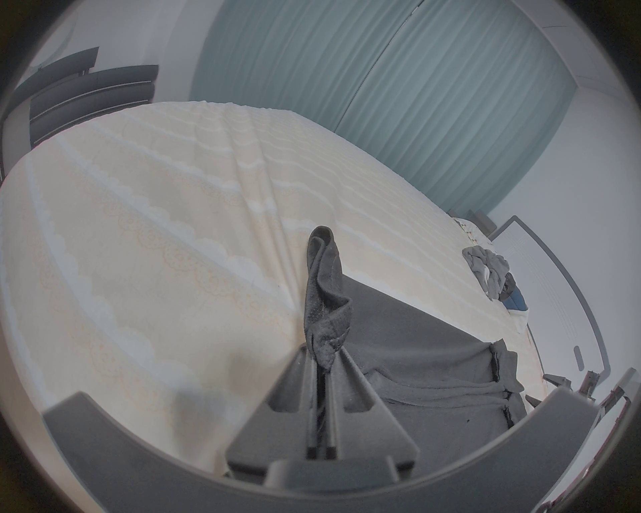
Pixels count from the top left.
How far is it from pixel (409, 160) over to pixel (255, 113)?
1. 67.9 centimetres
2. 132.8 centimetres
2. 132.8 centimetres
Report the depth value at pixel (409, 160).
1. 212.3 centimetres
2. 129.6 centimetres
2. 129.6 centimetres
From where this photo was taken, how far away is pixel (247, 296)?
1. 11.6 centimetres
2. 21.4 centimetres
1. 11.6 centimetres
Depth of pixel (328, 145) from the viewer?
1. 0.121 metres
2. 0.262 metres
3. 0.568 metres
3. 0.568 metres
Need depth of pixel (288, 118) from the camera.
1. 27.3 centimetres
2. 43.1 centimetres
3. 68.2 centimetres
3. 68.2 centimetres
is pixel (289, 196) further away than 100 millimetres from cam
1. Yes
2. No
1. Yes
